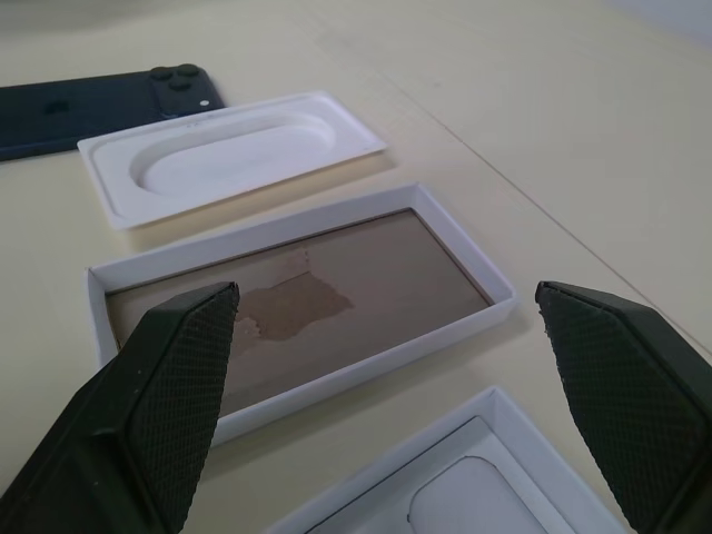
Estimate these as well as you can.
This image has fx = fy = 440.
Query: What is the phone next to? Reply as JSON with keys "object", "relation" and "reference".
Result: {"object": "phone", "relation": "next to", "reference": "white tray with an oval recess"}
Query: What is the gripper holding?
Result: Nothing
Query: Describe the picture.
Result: A dark two-fingered gripper is open above a pale tabletop with white box parts and a dark smartphone on it.
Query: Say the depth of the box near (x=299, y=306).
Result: approx. 20.9 cm
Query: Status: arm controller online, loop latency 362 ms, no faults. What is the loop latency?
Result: 362 ms
